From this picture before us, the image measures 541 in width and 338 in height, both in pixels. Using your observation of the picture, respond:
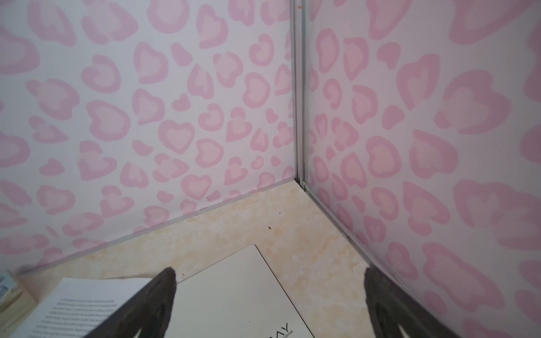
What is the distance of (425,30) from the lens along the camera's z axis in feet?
0.733

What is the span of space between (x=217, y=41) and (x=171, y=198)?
0.352 meters

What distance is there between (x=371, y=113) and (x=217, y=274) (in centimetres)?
38.5

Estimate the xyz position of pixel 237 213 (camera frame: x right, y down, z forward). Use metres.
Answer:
(-0.078, 0.103, 0.471)

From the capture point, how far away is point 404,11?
0.237 metres

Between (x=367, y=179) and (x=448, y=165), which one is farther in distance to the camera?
(x=367, y=179)

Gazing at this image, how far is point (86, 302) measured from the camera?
337mm

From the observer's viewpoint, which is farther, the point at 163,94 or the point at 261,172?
the point at 261,172

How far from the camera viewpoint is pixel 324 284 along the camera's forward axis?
0.319 metres

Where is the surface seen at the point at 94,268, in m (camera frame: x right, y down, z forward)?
(-0.361, 0.191, 0.391)

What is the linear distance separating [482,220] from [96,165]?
63.0 cm

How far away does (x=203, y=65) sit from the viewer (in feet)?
1.248

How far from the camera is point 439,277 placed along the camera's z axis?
11.34 inches

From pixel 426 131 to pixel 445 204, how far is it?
9.5 centimetres

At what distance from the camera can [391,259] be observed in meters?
0.364

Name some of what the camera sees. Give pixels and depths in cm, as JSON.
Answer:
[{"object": "folder", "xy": [234, 292], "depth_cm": 32.3}]

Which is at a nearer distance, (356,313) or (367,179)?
(356,313)

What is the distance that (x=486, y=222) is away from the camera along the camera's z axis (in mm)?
221
